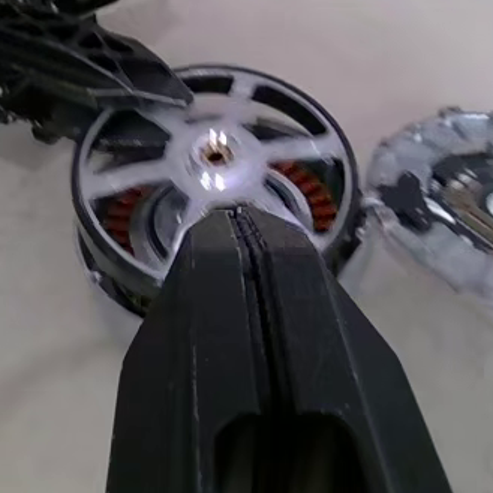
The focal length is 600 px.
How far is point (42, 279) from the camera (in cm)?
19.9
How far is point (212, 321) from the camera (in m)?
0.066
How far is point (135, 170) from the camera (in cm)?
17.7
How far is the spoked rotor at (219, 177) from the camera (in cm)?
18.2
